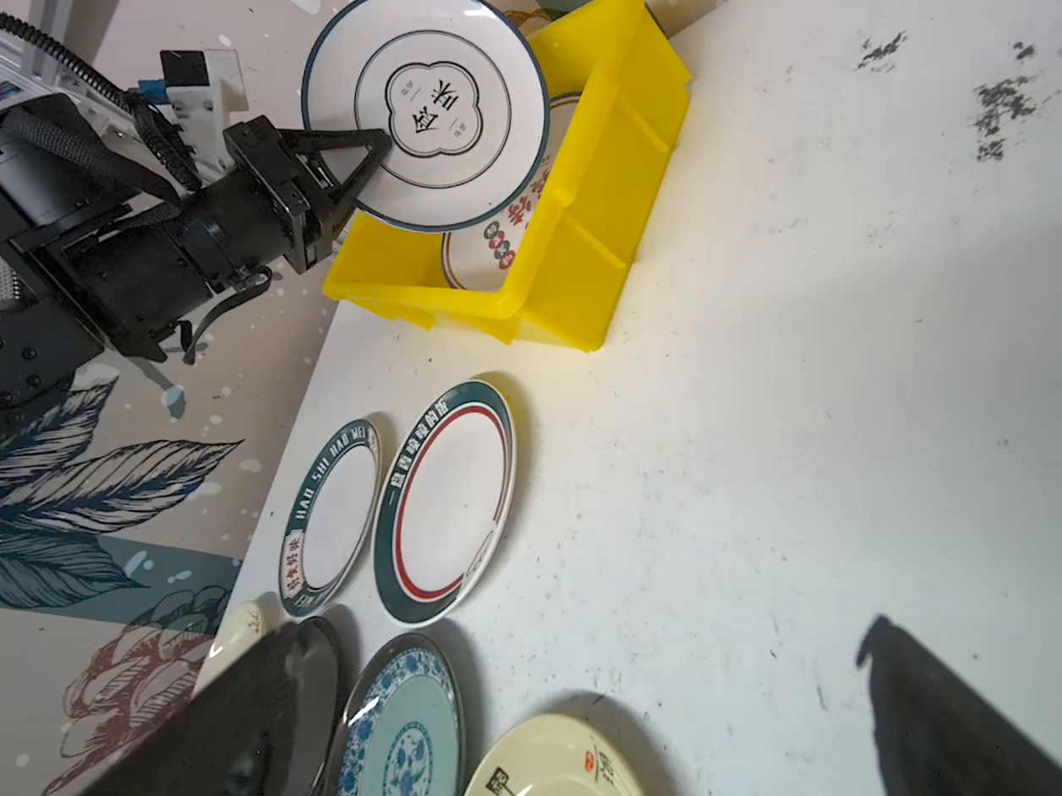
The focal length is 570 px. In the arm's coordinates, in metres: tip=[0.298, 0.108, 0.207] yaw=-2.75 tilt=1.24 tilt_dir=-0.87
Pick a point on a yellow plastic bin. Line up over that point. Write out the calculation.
Yellow plastic bin: pixel (563, 277)
Going straight down, the gripper lands at: (927, 731)
Error right in the image ~ -0.127 m
Error up in the image ~ 0.247 m
Image right, in the arm's axes = (cos(yaw), sin(yaw)) = (cos(-2.75), sin(-2.75)) = (-0.924, -0.382)
Image up, in the arm's axes = (-sin(yaw), cos(yaw)) = (0.382, -0.924)
Move = error right * image right + error up * image up = -0.127 * (-0.924, -0.382) + 0.247 * (0.382, -0.924) = (0.212, -0.180) m
New position = tip + move = (0.298, 0.108) + (0.212, -0.180) = (0.510, -0.072) m
Length of the move = sqrt(0.212**2 + (-0.180)**2) = 0.278 m
Lined up already (within 0.02 m)? 0.278 >= 0.02, so no
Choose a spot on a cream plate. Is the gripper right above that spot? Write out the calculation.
Cream plate: pixel (422, 66)
Going straight down, the gripper lands at: (927, 731)
Error right in the image ~ -0.168 m
Error up in the image ~ 0.395 m
Image right, in the arm's axes = (cos(yaw), sin(yaw)) = (cos(-2.75), sin(-2.75)) = (-0.924, -0.382)
Image up, in the arm's axes = (-sin(yaw), cos(yaw)) = (0.382, -0.924)
Move = error right * image right + error up * image up = -0.168 * (-0.924, -0.382) + 0.395 * (0.382, -0.924) = (0.306, -0.301) m
New position = tip + move = (0.298, 0.108) + (0.306, -0.301) = (0.604, -0.193) m
Length of the move = sqrt(0.306**2 + (-0.301)**2) = 0.429 m
Lined up (within 0.02 m)? 0.429 >= 0.02, so no
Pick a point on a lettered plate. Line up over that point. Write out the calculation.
Lettered plate: pixel (450, 474)
Going straight down, the gripper lands at: (927, 731)
Error right in the image ~ -0.303 m
Error up in the image ~ 0.185 m
Image right, in the arm's axes = (cos(yaw), sin(yaw)) = (cos(-2.75), sin(-2.75)) = (-0.924, -0.382)
Image up, in the arm's axes = (-sin(yaw), cos(yaw)) = (0.382, -0.924)
Move = error right * image right + error up * image up = -0.303 * (-0.924, -0.382) + 0.185 * (0.382, -0.924) = (0.351, -0.055) m
New position = tip + move = (0.298, 0.108) + (0.351, -0.055) = (0.649, 0.053) m
Length of the move = sqrt(0.351**2 + (-0.055)**2) = 0.355 m
Lined up already (within 0.02 m)? 0.355 >= 0.02, so no
